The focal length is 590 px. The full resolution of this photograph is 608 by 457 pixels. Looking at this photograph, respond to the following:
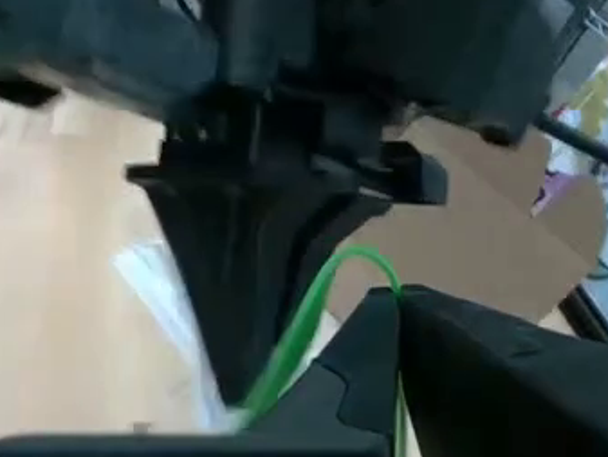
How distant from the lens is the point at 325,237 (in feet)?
0.621

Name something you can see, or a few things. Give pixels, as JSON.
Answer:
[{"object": "green rubber band", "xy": [307, 322]}]

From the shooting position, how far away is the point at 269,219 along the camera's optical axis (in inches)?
6.79

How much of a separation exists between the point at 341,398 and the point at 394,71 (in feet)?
0.382

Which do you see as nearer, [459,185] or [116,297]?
[116,297]

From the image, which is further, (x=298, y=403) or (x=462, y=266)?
(x=462, y=266)

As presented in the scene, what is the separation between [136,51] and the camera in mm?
118

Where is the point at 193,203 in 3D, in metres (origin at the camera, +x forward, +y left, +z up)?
(0.182, 0.034, 0.008)

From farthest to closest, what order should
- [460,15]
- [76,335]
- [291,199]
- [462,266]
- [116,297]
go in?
1. [462,266]
2. [116,297]
3. [76,335]
4. [291,199]
5. [460,15]

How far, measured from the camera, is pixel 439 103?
15.7 centimetres

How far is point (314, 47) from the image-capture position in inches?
6.52

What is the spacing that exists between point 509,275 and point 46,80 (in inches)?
12.82

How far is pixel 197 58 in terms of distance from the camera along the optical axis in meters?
0.134

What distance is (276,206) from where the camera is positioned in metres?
0.173

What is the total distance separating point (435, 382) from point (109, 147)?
0.401 m

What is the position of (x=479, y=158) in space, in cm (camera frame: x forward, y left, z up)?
(39.0, -12.0, 4.8)

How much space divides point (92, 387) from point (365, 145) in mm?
203

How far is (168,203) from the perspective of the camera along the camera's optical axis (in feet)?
0.614
